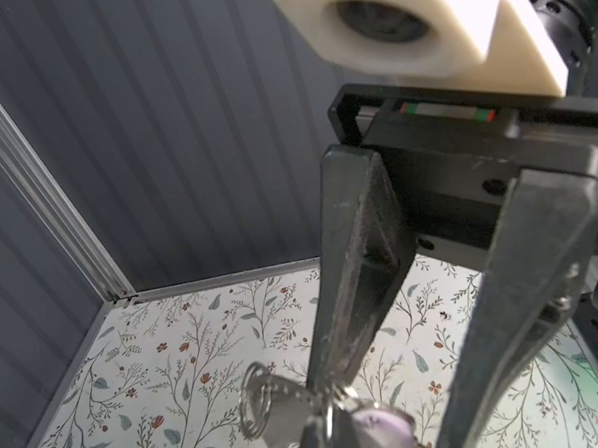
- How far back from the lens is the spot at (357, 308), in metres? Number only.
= 0.147
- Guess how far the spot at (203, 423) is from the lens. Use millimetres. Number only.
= 534
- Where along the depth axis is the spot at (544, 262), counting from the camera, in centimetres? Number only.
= 9.7
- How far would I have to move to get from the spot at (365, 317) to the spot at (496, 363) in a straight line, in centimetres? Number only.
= 5.2
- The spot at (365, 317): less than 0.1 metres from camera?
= no
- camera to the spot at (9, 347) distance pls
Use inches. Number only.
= 24.2
